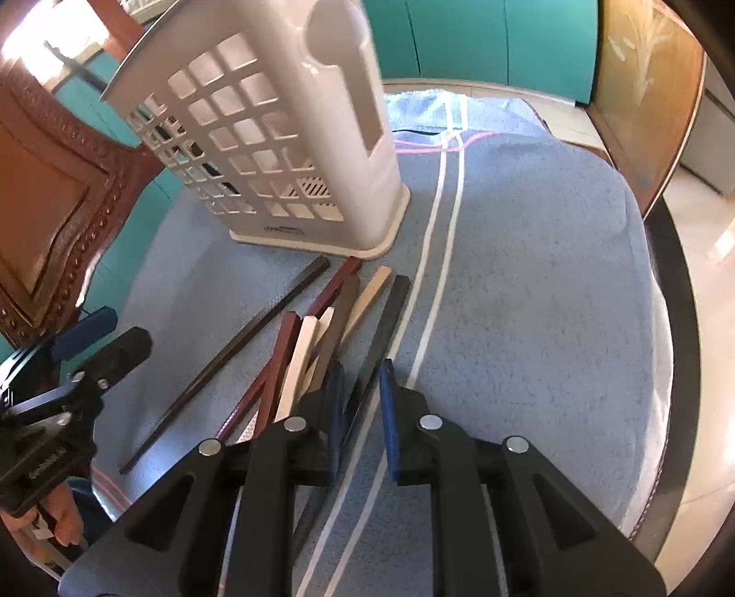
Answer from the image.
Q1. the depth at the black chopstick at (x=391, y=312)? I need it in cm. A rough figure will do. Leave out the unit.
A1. 14

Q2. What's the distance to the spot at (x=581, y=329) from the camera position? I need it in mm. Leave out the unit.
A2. 105

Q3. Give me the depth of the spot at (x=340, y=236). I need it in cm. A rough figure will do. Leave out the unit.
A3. 15

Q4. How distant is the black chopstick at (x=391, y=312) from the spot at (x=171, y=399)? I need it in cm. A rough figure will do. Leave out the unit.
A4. 14

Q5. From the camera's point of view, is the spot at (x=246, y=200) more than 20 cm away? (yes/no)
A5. No.

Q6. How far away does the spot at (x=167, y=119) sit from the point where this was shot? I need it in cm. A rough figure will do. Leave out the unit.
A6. 9

